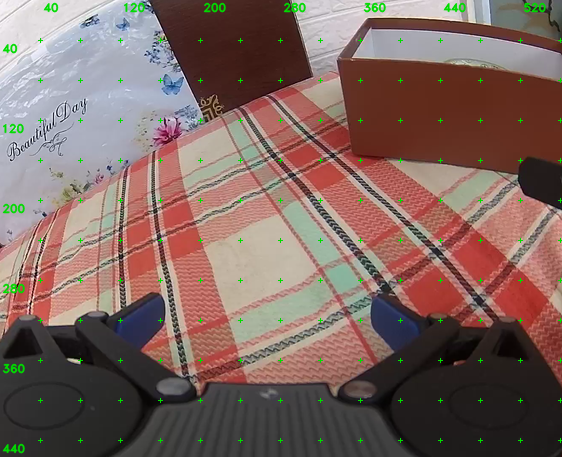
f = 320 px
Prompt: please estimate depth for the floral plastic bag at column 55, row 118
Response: About 37.9 cm

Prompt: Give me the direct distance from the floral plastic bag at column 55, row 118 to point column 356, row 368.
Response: About 51.4 cm

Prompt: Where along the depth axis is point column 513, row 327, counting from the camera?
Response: About 7.5 cm

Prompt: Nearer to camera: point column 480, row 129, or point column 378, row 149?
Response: Point column 480, row 129

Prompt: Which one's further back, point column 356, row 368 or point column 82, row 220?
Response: Point column 82, row 220

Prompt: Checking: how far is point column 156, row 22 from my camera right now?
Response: About 36.9 cm

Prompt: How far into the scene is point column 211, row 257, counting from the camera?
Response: About 27.6 cm

